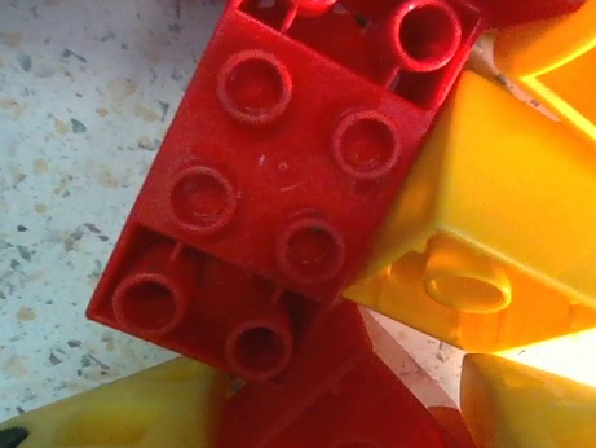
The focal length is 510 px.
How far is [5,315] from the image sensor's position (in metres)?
0.094

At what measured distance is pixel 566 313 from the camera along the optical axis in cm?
7.1

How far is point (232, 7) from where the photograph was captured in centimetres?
6.4

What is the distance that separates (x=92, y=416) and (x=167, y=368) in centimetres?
1.4

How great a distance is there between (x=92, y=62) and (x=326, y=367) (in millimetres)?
60

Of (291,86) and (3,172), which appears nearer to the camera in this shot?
(291,86)

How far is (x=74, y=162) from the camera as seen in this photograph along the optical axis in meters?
0.087

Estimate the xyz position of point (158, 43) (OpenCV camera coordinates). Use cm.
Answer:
(-2.2, -2.9, 8.2)

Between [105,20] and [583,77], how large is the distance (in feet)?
0.245

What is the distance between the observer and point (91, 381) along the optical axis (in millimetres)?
98

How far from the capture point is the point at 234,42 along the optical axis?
0.210 ft

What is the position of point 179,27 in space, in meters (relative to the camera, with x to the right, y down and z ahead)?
(-0.019, -0.032, 0.081)

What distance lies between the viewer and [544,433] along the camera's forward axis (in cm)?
6.2

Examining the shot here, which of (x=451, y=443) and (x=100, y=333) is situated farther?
(x=100, y=333)

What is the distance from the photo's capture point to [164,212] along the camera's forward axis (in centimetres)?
6.8

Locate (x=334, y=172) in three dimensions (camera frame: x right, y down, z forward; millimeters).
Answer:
(5, -7, 68)

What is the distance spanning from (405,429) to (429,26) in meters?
0.057

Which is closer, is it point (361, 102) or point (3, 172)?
point (361, 102)

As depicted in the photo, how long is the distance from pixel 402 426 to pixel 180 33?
0.229ft

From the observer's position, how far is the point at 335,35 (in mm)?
68
